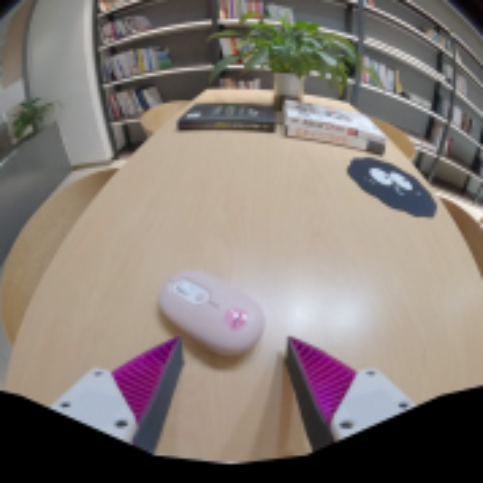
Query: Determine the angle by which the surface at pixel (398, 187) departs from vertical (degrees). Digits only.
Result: 89
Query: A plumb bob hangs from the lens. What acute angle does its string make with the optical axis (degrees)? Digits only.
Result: 43
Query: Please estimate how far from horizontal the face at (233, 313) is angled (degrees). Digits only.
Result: 2
